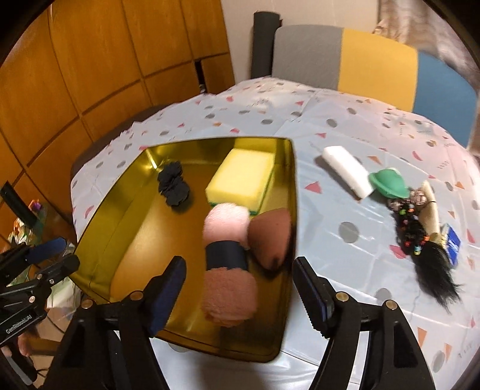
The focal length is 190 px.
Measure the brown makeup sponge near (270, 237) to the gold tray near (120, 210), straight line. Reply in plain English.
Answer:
About 254 millimetres.
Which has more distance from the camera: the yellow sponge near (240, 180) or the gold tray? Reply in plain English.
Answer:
The gold tray, it's more distant.
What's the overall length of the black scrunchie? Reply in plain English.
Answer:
I'd put the black scrunchie at 72 millimetres.
